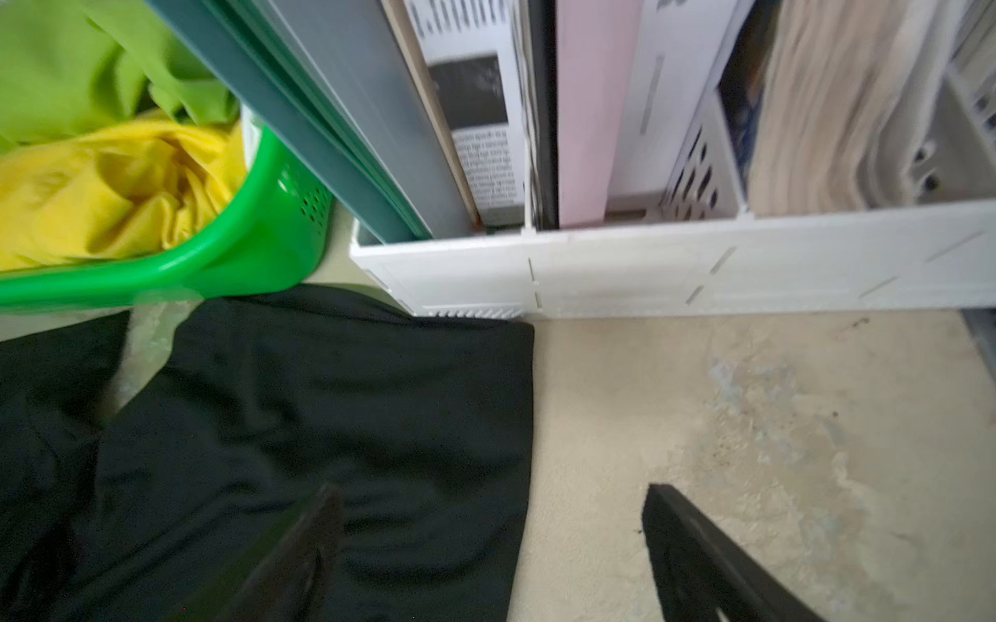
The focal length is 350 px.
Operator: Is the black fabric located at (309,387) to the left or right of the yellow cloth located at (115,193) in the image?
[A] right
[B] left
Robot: A
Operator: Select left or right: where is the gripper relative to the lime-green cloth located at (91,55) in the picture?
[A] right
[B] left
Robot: A
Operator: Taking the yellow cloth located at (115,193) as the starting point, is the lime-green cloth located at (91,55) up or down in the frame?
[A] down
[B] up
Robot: B
